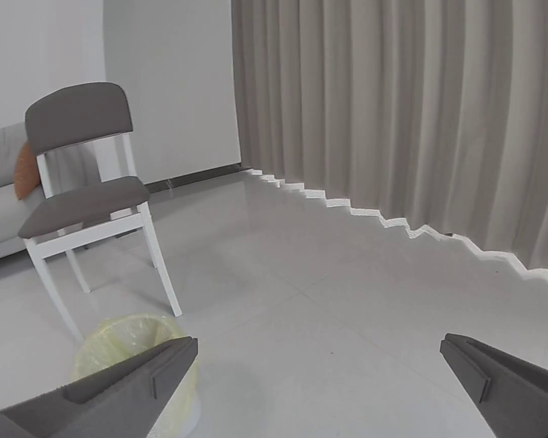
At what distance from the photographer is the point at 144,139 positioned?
2052 millimetres

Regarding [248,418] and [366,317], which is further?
[366,317]

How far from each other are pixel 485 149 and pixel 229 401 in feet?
4.287

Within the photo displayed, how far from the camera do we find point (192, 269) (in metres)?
1.146

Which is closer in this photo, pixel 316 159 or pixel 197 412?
pixel 197 412

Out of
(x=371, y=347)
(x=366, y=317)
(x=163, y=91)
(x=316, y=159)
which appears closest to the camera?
(x=371, y=347)

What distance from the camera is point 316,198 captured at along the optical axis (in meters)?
1.805

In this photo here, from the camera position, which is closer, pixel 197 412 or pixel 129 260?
pixel 197 412

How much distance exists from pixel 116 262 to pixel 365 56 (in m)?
1.637

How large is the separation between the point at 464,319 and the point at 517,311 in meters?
0.224

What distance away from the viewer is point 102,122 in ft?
2.839

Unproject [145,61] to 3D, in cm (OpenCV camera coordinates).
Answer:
(-107.4, -124.6, 185.0)

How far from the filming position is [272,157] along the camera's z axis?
220.3 cm

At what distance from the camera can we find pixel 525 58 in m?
0.588

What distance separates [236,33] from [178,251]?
6.616 feet

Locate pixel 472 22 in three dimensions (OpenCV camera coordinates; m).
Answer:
(0.761, -0.789, 0.697)

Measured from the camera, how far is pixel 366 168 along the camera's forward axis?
1403 mm

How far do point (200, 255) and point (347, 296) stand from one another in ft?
2.329

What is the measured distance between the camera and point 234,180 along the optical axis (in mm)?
2358

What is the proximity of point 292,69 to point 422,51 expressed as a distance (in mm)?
995

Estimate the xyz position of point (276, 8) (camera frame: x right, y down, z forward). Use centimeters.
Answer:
(-3.4, -152.2, 160.1)

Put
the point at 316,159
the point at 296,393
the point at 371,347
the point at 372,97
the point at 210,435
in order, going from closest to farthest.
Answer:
the point at 210,435 → the point at 296,393 → the point at 371,347 → the point at 372,97 → the point at 316,159

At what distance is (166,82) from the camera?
2004 millimetres
